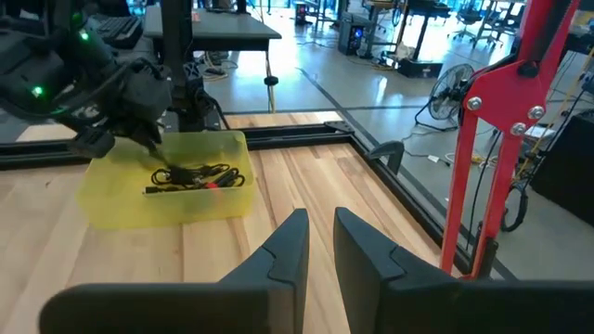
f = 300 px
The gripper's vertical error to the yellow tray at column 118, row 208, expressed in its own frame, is 146 millimetres down.
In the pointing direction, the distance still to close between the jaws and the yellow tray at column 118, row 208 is 282 millimetres.
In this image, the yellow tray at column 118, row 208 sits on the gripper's left.
